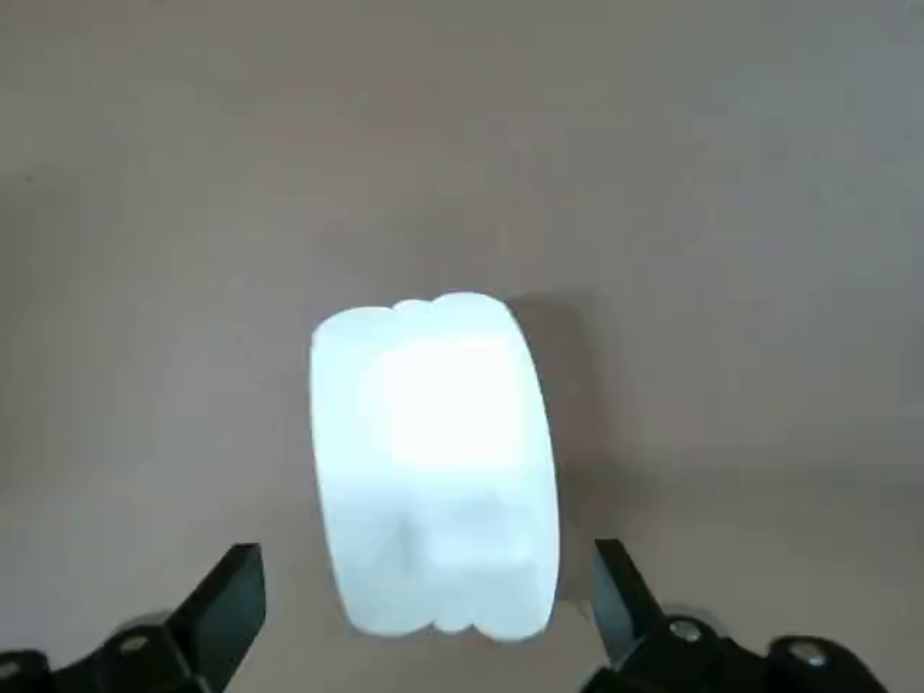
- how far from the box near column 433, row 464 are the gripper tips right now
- Approx. 4.2 inches.
